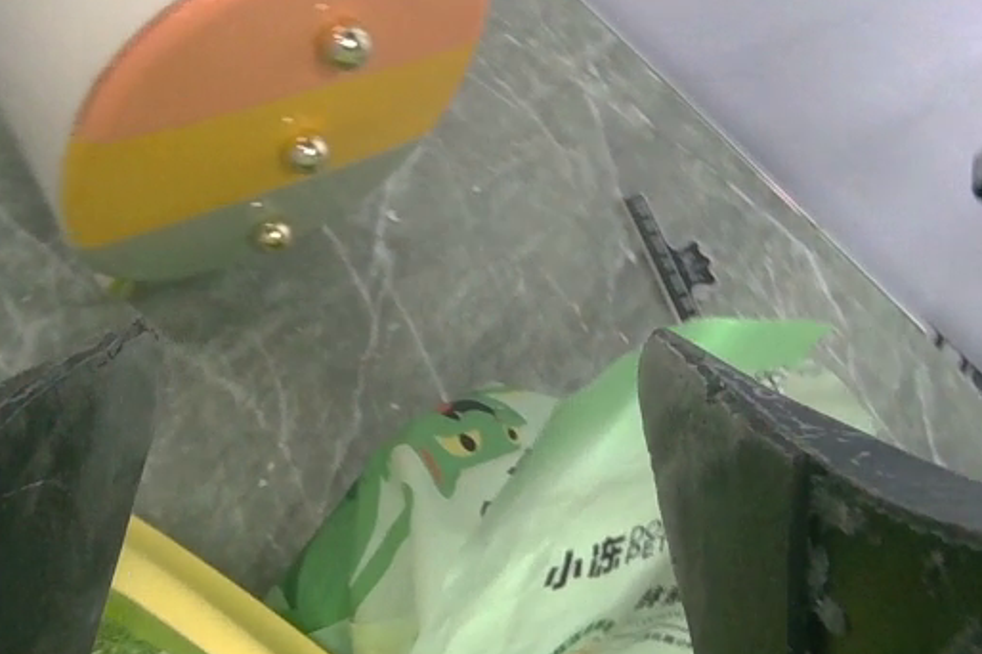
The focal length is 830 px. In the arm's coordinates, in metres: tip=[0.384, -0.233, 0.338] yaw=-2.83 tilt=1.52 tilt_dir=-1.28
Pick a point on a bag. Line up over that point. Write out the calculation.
Bag: pixel (482, 580)
Where the gripper would land: (225, 598)
Offset right in the image ~ 0.061 m
Offset up in the image ~ -0.013 m, ignoring height (the point only appears above the landing spot because of the viewpoint)
Image right, in the arm's axes = (cos(yaw), sin(yaw)) = (cos(-2.83), sin(-2.83)) = (-0.952, -0.307)
Image up, in the arm's axes = (-sin(yaw), cos(yaw)) = (0.307, -0.952)
Move = offset right * image right + offset up * image up = 0.061 * (-0.952, -0.307) + (-0.013) * (0.307, -0.952) = (-0.062, -0.006) m
Target = tip + move = (0.384, -0.233) + (-0.062, -0.006) = (0.322, -0.239) m
Distance to move = sqrt((-0.062)**2 + (-0.006)**2) = 0.062 m
Lined up before moving (within 0.02 m)? 0.062 >= 0.02, so no
